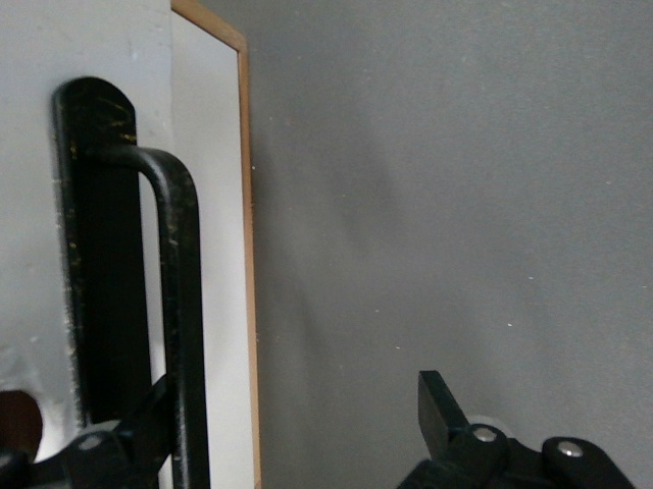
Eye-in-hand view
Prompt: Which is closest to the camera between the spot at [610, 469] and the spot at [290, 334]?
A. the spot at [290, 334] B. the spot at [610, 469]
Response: B

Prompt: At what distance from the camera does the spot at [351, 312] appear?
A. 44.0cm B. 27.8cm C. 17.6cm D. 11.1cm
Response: B

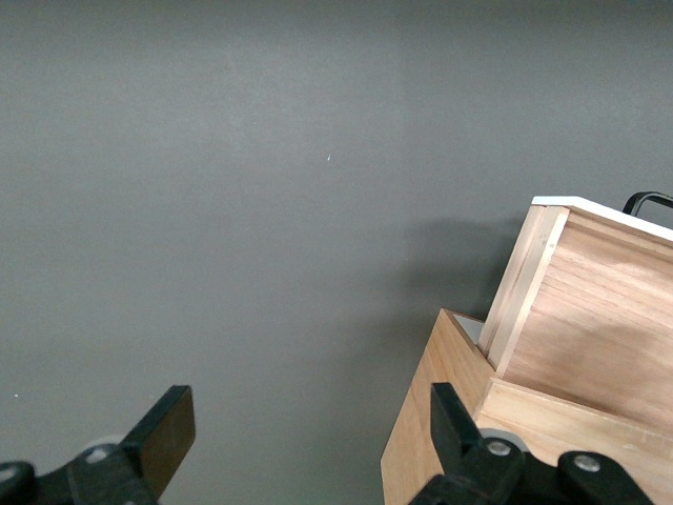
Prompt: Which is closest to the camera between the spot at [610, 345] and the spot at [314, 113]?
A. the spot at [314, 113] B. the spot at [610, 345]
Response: B

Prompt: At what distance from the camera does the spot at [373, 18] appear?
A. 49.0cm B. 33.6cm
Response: A

